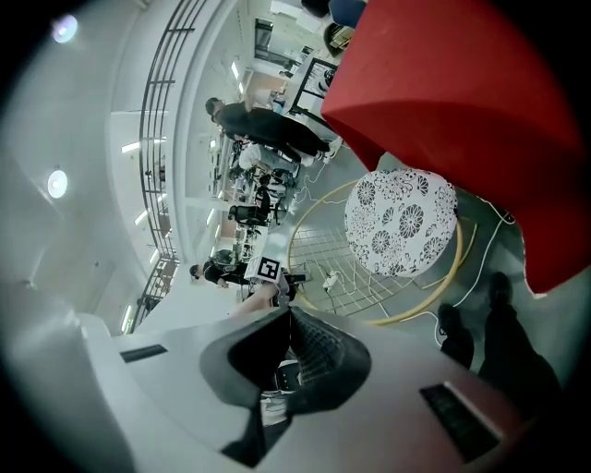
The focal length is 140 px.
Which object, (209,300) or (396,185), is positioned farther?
(209,300)

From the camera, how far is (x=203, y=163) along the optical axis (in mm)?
3108

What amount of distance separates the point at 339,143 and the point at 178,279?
11.570 ft

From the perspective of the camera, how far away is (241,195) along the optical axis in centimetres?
329.9

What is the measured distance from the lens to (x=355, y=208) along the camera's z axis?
54.0cm

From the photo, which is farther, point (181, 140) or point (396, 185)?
point (181, 140)

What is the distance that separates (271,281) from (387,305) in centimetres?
82.9

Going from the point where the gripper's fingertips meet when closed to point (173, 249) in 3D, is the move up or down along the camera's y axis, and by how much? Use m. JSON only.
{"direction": "down", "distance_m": 0.295}

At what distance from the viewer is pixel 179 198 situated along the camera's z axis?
2.80m

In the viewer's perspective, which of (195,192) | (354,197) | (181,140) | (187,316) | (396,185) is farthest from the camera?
(195,192)

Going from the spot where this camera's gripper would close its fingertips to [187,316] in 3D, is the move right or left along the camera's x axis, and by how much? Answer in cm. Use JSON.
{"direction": "left", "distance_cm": 166.6}

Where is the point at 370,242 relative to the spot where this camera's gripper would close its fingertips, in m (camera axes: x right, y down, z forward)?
(0.295, -0.041, 0.362)

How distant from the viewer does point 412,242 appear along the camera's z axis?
32.3 centimetres

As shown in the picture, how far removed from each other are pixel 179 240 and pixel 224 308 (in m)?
2.75

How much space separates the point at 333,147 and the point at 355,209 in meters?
1.46

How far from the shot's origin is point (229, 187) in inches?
133.04

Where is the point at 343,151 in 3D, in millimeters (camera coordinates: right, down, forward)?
(606, -1022, 1406)

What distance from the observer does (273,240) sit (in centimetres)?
326.1

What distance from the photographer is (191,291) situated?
216.2 centimetres

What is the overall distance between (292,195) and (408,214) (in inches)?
100.90

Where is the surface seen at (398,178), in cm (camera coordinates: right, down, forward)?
(36.1, -20.5, 38.4)

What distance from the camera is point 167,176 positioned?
2.38m

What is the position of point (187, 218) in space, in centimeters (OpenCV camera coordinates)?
(-279.7, -55.9, 324.6)

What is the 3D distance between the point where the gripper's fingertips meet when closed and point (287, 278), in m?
0.31

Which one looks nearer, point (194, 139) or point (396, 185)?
point (396, 185)

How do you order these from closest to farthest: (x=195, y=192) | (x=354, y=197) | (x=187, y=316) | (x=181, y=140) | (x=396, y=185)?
(x=396, y=185) → (x=354, y=197) → (x=187, y=316) → (x=181, y=140) → (x=195, y=192)

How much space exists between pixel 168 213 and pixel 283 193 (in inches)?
119.56
